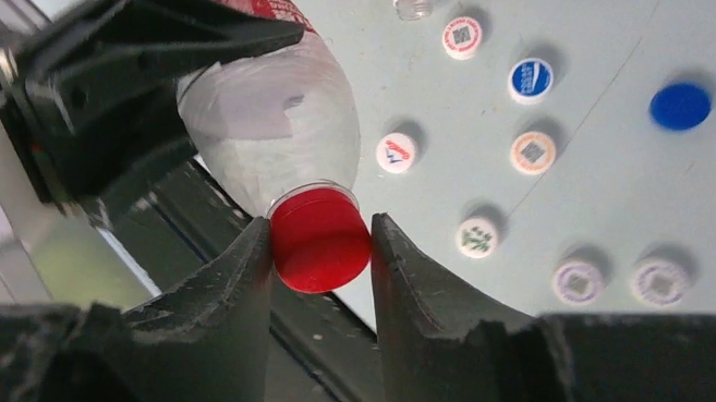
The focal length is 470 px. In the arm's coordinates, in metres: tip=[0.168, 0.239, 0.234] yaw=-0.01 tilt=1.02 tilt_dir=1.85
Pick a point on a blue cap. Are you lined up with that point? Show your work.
Blue cap: at (681, 102)
Spot straight below the gripper: (322, 224)
Error right in the image ≈ 0.143 m
Error up in the image ≈ 0.067 m
Image right, in the arm's axes = (cos(yaw), sin(yaw)) = (cos(-0.01), sin(-0.01)) = (1.000, -0.010)
Image up, in the arm's axes = (-sin(yaw), cos(yaw)) = (0.010, 1.000)
Move = error right × image right + error up × image up = 0.143 × (1.000, -0.010) + 0.067 × (0.010, 1.000) = (0.144, 0.066) m
Goal = tip + move = (0.168, 0.239) + (0.144, 0.066) = (0.312, 0.305) m
Length of the move = √(0.144² + 0.066²) = 0.158 m
Lined up (within 0.02 m)? 0.158 ≥ 0.02, so no
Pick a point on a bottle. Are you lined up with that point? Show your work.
Bottle: at (267, 107)
Spot straight below the gripper: (322, 224)
Error right in the image ≈ -0.033 m
Error up in the image ≈ 0.045 m
Image right, in the arm's axes = (cos(yaw), sin(yaw)) = (cos(-0.01), sin(-0.01)) = (1.000, -0.010)
Image up, in the arm's axes = (-sin(yaw), cos(yaw)) = (0.010, 1.000)
Move = error right × image right + error up × image up = -0.033 × (1.000, -0.010) + 0.045 × (0.010, 1.000) = (-0.033, 0.045) m
Goal = tip + move = (0.168, 0.239) + (-0.033, 0.045) = (0.135, 0.284) m
Length of the move = √((-0.033)² + 0.045²) = 0.056 m
Lined up (within 0.02 m)? 0.056 ≥ 0.02, so no
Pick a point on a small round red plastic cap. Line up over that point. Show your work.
Small round red plastic cap: at (318, 232)
Spot straight below the gripper: (322, 224)
Error right in the image ≈ 0.005 m
Error up in the image ≈ -0.001 m
Image right, in the arm's axes = (cos(yaw), sin(yaw)) = (cos(-0.01), sin(-0.01)) = (1.000, -0.010)
Image up, in the arm's axes = (-sin(yaw), cos(yaw)) = (0.010, 1.000)
Move = error right × image right + error up × image up = 0.005 × (1.000, -0.010) + (-0.001) × (0.010, 1.000) = (0.005, -0.001) m
Goal = tip + move = (0.168, 0.239) + (0.005, -0.001) = (0.173, 0.238) m
Length of the move = √(0.005² + (-0.001)²) = 0.005 m
Lined up before moving (within 0.02 m)? 0.005 < 0.02, so yes
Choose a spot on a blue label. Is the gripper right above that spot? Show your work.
Blue label: at (530, 74)
Spot straight below the gripper: (322, 224)
Error right in the image ≈ 0.057 m
Error up in the image ≈ 0.094 m
Image right, in the arm's axes = (cos(yaw), sin(yaw)) = (cos(-0.01), sin(-0.01)) = (1.000, -0.010)
Image up, in the arm's axes = (-sin(yaw), cos(yaw)) = (0.010, 1.000)
Move = error right × image right + error up × image up = 0.057 × (1.000, -0.010) + 0.094 × (0.010, 1.000) = (0.058, 0.093) m
Goal = tip + move = (0.168, 0.239) + (0.058, 0.093) = (0.226, 0.332) m
Length of the move = √(0.058² + 0.093²) = 0.110 m
Lined up (within 0.02 m)? 0.110 ≥ 0.02, so no
